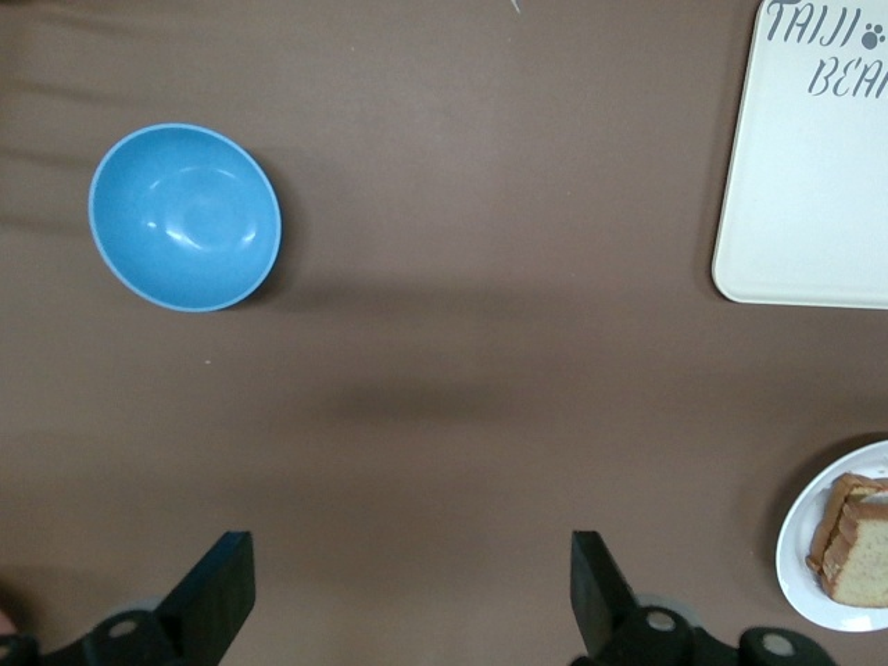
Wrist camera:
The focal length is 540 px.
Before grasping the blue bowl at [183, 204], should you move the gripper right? no
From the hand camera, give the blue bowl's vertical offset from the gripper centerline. 14.5cm up
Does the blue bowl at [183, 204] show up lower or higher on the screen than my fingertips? higher
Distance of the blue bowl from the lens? 42.1cm
